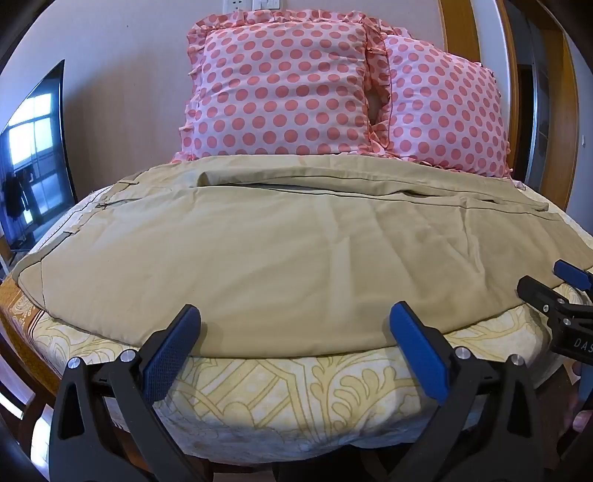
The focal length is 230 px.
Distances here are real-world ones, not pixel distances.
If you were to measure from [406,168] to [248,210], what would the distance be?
0.255 meters

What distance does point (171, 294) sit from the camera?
129mm

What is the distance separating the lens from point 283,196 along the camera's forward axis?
25.8cm

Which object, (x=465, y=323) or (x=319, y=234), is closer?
(x=465, y=323)

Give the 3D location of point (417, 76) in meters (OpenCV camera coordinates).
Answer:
(0.290, -0.395, 0.383)

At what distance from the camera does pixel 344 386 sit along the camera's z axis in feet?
0.276

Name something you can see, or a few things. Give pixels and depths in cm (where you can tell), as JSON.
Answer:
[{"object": "yellow patterned sheet", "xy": [297, 389], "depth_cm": 8.4}, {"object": "TV screen", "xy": [33, 148]}]

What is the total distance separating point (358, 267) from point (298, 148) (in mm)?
370

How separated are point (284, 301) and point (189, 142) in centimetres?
54.4

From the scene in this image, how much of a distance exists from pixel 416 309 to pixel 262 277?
0.322ft

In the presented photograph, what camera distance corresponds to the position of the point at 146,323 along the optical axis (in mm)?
105

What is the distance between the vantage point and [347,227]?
0.645 ft

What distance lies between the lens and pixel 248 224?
209 mm

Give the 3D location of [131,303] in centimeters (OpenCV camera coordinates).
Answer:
(-10.7, 4.1, 11.7)

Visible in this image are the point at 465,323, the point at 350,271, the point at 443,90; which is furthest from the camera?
the point at 443,90

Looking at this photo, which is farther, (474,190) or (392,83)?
(392,83)

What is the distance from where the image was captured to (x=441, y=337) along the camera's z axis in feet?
0.239

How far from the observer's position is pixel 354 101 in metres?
0.438
